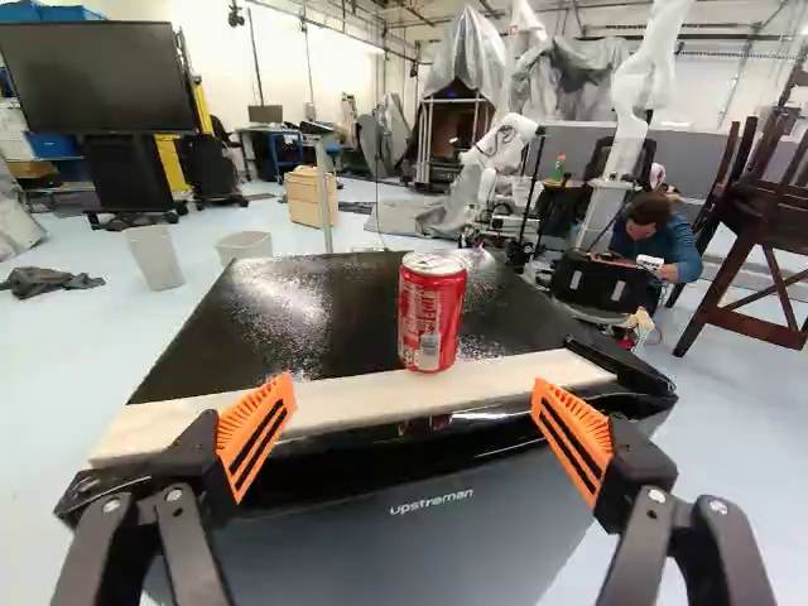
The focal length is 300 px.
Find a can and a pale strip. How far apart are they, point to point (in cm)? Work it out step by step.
Can: pixel (432, 332), depth ~ 26.0 cm
Pale strip: pixel (321, 405), depth ~ 25.0 cm
Offset across the image ~ 11.0 cm
Depth offset = 26.0 - 25.0 = 1.0 cm
Distance = sqrt(offset across the image**2 + depth offset**2) = sqrt(11.0**2 + 1.0**2) = 11.0 cm
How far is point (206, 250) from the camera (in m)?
2.78
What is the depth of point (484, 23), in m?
4.23
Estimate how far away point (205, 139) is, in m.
3.76
